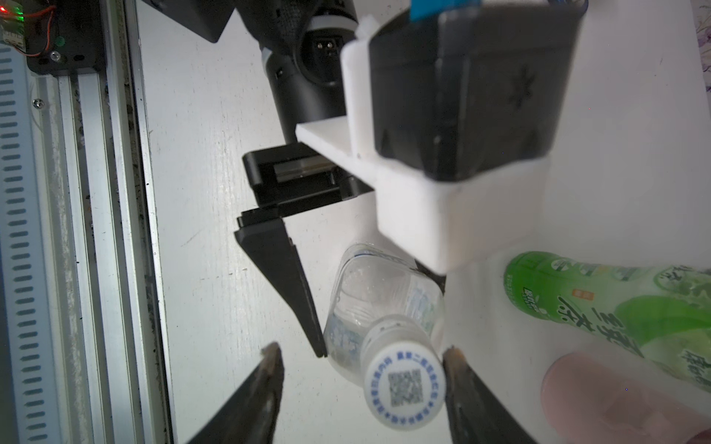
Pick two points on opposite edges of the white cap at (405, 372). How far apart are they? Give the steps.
True span ~ 2.7 cm
Edge pixels: (363, 376), (443, 369)
Apparent span = sqrt((443 - 363)**2 + (376 - 369)**2) = 80 px
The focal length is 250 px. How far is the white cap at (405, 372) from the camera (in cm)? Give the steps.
Depth = focal length * true span / apparent span = 250 * 2.7 / 80 = 8.4 cm
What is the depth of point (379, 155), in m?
0.06
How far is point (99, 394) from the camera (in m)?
0.26
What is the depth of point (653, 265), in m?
0.32
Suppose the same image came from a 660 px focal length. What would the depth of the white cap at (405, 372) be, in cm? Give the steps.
Depth = focal length * true span / apparent span = 660 * 2.7 / 80 = 22.3 cm
